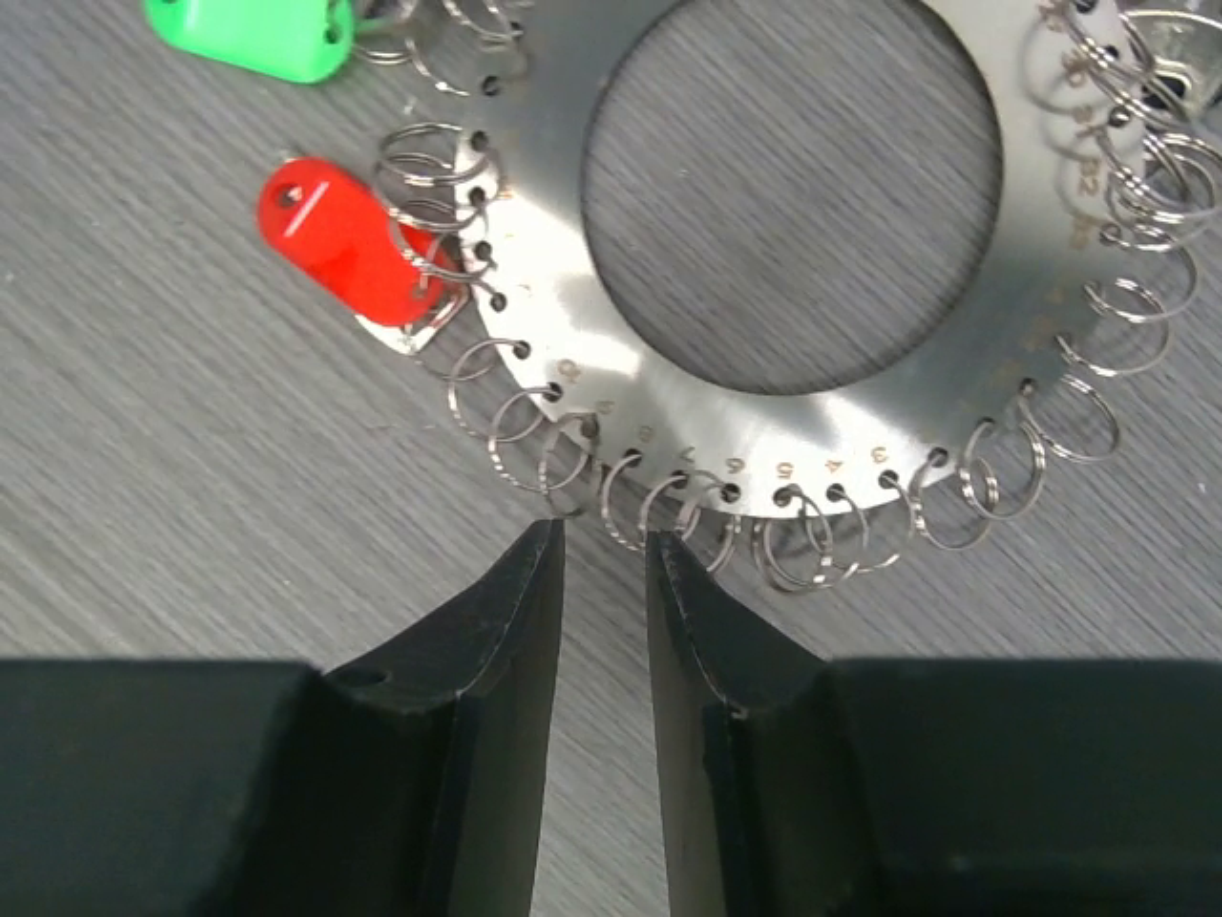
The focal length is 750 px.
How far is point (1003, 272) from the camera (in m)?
0.157
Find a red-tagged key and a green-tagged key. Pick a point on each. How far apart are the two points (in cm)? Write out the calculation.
Red-tagged key: pixel (319, 218), depth ≈ 15.6 cm
Green-tagged key: pixel (291, 39), depth ≈ 15.2 cm
Gap in the image plane ≈ 3.6 cm
Depth gap = 15.6 - 15.2 = 0.4 cm
Straight-line distance = √(gap in the image plane² + depth gap²) = √(3.6² + 0.4²) = 3.6 cm
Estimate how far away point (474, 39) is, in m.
0.157
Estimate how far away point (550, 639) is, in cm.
13.1
